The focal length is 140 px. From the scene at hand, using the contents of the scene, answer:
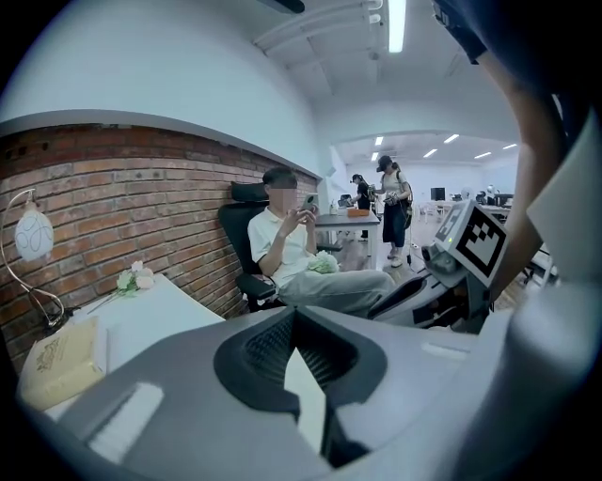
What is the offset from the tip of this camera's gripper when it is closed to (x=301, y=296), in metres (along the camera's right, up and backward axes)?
(0.010, -0.206, -0.497)

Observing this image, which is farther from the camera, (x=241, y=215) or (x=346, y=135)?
(x=346, y=135)

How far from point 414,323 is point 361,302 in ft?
1.411

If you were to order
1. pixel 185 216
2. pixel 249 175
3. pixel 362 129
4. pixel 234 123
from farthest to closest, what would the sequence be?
pixel 362 129
pixel 249 175
pixel 234 123
pixel 185 216

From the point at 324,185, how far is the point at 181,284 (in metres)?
2.616

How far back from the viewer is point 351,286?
1.735ft

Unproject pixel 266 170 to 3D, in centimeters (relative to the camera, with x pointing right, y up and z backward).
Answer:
(-29.0, 64.7, -125.6)

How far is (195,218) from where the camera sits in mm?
676

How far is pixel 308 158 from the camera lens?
191.4cm

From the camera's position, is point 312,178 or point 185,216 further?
point 312,178

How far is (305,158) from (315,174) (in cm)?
43.9

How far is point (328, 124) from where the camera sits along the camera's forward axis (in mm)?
2273

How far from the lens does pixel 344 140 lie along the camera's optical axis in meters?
2.305

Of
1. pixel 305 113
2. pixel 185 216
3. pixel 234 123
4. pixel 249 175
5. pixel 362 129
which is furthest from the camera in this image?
pixel 362 129

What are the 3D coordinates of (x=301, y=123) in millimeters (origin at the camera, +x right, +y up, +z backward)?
(60, 1678, -1736)

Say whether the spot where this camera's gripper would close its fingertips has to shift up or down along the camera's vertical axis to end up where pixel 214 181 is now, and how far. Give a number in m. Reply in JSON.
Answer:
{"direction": "up", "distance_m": 0.409}

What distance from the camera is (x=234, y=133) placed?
0.734 m

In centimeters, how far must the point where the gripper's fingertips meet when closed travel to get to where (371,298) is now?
49.5

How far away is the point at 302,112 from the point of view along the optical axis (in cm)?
177.6

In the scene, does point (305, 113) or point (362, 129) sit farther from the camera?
point (362, 129)

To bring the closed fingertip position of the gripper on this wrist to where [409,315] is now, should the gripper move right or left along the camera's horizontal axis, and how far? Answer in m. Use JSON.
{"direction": "right", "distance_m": 0.114}

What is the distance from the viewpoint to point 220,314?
78.3cm

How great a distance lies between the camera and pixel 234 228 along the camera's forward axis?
0.816m

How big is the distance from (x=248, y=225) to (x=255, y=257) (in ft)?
0.612

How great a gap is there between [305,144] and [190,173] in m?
1.711

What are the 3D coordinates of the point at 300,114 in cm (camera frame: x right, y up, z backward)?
(4.7, 184.8, -170.8)

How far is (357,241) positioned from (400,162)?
12.466 feet
